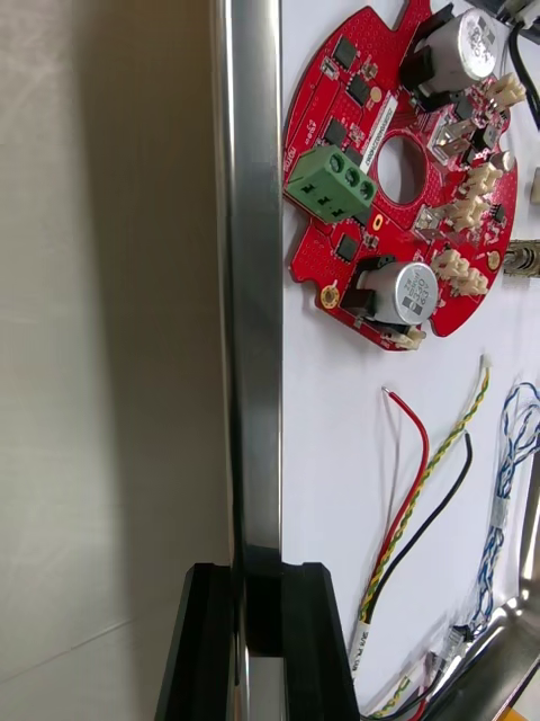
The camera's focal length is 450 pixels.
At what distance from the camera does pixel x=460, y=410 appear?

about 0.22 m

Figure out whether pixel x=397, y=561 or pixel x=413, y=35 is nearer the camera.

pixel x=413, y=35

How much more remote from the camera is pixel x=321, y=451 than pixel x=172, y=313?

about 0.05 m

